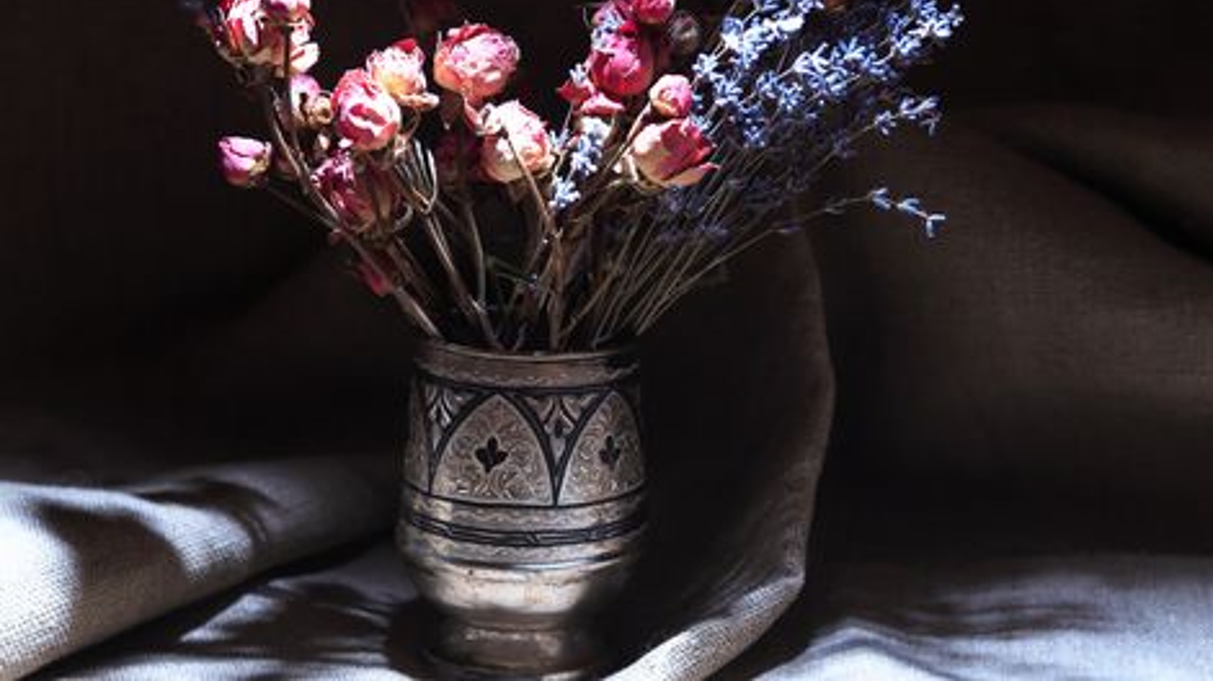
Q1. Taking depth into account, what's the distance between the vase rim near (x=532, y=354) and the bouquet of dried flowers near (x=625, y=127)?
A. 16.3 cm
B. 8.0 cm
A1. B

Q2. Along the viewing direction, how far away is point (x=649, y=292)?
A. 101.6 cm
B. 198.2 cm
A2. A

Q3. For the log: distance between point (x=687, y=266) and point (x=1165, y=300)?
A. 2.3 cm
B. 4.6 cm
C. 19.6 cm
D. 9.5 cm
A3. C

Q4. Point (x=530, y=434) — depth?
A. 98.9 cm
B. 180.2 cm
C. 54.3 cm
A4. A

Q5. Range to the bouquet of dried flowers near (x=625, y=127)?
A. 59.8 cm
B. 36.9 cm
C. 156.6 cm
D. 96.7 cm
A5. D

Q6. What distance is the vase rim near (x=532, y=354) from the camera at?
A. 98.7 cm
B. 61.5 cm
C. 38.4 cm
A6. A

